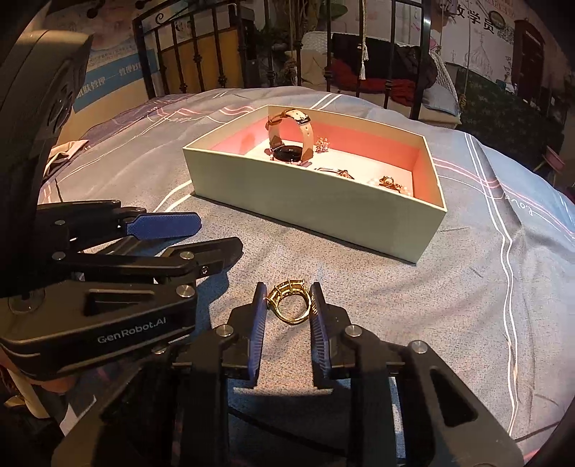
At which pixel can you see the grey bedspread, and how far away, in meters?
(467,287), 0.110 meters

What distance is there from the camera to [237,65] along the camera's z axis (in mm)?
697

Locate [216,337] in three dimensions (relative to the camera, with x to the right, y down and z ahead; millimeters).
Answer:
(-25, 38, 70)

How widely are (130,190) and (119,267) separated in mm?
179

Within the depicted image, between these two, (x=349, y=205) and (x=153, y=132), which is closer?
(x=349, y=205)

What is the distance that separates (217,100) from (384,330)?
506 mm

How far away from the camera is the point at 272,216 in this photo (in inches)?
6.49

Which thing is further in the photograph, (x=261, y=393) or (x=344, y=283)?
(x=344, y=283)

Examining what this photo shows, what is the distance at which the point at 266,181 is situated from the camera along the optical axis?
145 millimetres

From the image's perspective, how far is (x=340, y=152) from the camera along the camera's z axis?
249 millimetres

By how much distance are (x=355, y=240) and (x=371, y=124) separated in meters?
0.151

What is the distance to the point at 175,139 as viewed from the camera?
293mm

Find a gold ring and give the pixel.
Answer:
(291, 302)

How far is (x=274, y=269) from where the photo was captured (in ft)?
0.441

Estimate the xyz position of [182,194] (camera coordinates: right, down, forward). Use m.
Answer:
(-0.096, -0.035, 0.187)

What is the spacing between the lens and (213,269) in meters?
0.108

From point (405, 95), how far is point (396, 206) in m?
1.294

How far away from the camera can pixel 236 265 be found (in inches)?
5.38

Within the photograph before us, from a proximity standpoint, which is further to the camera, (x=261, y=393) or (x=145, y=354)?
(x=261, y=393)
